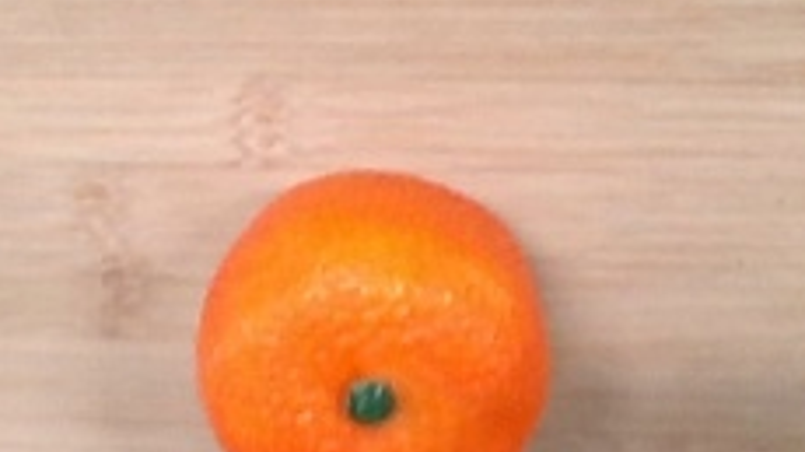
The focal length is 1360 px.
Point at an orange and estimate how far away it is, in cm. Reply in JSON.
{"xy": [372, 327], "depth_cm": 23.5}
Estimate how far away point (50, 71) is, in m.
0.281
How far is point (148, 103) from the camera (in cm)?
28.2
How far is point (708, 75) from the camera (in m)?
0.271
